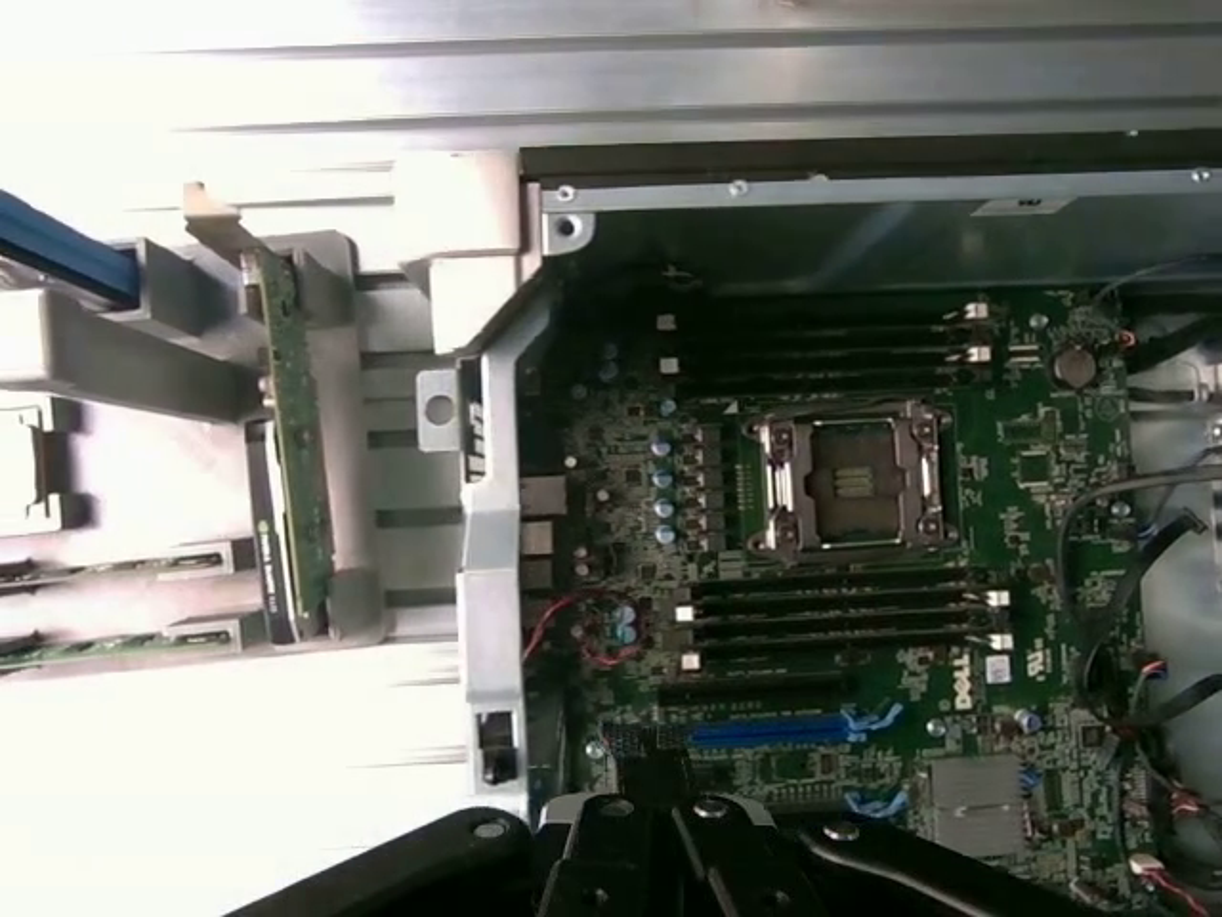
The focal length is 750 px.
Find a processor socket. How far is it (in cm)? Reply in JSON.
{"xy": [850, 476], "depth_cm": 36.2}
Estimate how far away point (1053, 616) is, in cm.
36.6
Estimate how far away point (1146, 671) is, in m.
0.35
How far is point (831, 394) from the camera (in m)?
0.36
